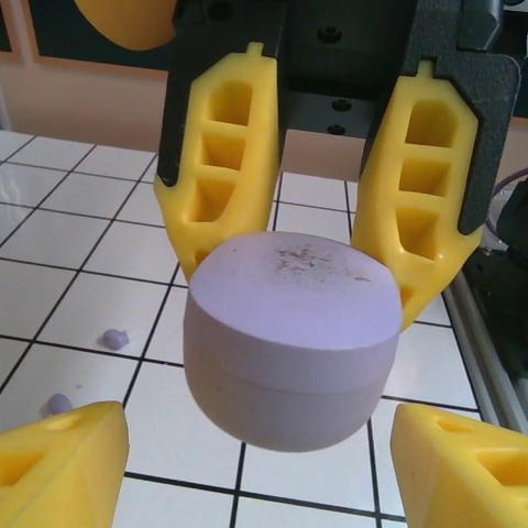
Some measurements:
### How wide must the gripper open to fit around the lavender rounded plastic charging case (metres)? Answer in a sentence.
The lavender rounded plastic charging case is roughly 0.037 m across.

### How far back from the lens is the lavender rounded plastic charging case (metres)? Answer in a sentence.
In this image, the depth of the lavender rounded plastic charging case is roughly 0.070 m.

